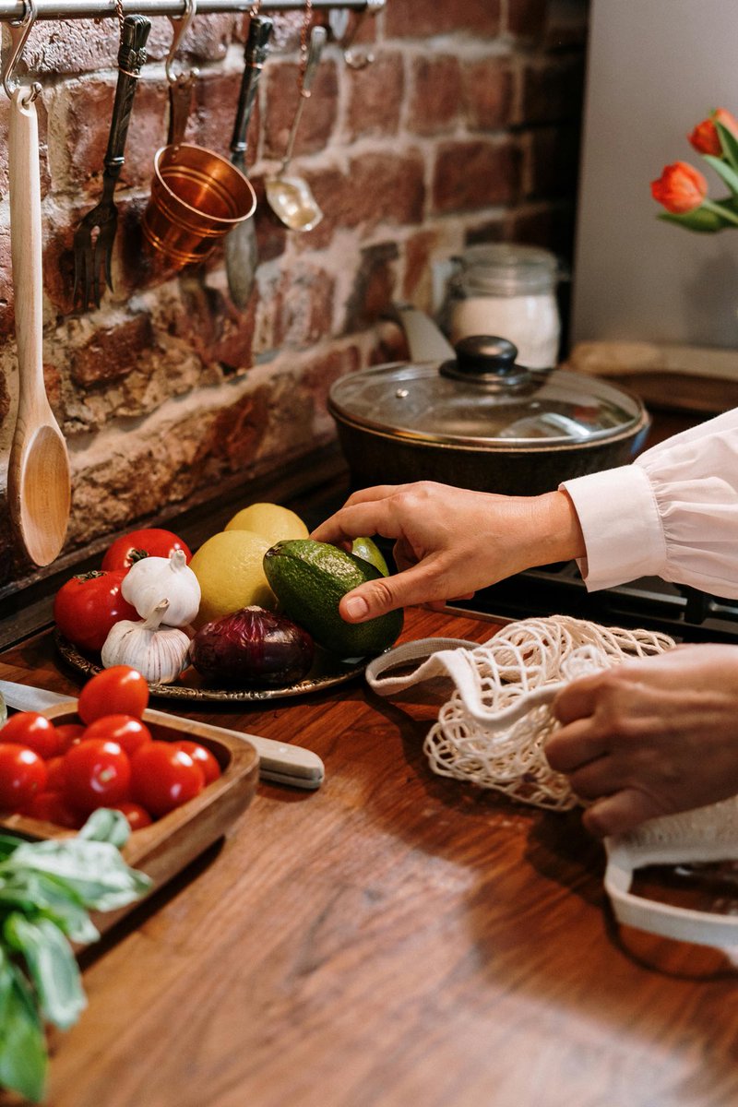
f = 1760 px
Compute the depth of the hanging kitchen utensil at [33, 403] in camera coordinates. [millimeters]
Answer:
Around 1259 millimeters.
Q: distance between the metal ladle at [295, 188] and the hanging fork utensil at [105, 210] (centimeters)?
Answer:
Around 28.9 centimeters.
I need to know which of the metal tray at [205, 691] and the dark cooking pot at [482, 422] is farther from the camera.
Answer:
The dark cooking pot.
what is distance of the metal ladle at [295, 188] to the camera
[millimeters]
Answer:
Around 1585 millimeters.
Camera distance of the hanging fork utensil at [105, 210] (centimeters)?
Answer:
Around 133.9 centimeters.
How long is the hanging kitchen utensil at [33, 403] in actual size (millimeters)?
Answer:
Around 342 millimeters.
